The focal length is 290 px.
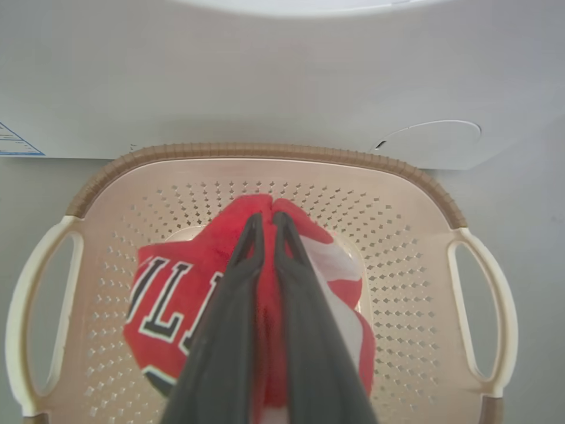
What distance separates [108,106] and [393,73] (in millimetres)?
238

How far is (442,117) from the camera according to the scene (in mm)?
273

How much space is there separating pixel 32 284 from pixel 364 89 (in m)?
0.257

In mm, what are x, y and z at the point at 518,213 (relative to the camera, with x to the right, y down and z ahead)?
(349, 2, 429)

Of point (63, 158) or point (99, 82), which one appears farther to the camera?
point (63, 158)

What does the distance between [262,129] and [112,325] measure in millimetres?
215

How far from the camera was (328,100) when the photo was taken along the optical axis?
24.5 centimetres

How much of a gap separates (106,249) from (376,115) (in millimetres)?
260

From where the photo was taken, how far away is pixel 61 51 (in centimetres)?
18.9

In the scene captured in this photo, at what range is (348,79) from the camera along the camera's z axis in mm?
221

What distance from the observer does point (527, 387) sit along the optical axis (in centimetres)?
34.7

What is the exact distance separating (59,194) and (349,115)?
1.177 feet

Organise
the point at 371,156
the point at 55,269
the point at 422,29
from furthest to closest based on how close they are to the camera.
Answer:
the point at 55,269, the point at 371,156, the point at 422,29

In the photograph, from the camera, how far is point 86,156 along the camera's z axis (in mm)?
334

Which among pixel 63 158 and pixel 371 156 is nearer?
pixel 371 156

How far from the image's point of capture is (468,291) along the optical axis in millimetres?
372

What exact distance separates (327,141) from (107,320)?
26.0 centimetres

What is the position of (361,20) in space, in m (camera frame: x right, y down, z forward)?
(0.048, -0.117, 0.174)

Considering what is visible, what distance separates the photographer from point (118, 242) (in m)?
0.241

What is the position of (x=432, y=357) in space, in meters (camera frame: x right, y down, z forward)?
(0.129, 0.126, 0.254)

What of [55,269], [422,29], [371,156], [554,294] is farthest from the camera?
[554,294]

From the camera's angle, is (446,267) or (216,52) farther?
(446,267)

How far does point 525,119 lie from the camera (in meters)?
0.279
